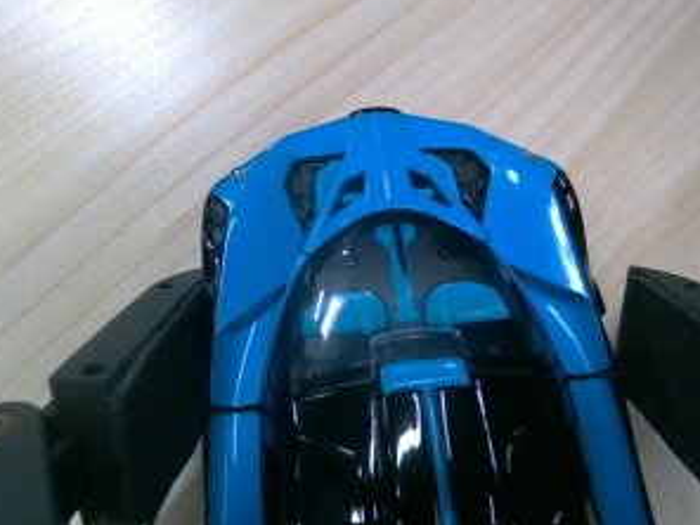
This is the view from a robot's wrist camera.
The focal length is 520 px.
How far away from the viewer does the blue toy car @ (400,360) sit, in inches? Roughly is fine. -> Approximately 3 inches
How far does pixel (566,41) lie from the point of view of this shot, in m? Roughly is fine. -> Approximately 0.14 meters
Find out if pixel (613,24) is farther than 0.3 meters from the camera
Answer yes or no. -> No
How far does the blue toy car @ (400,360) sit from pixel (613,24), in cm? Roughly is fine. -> Approximately 13 centimeters
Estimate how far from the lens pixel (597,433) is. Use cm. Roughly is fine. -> Approximately 7 centimeters
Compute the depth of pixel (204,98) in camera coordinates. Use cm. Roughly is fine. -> Approximately 13 centimeters
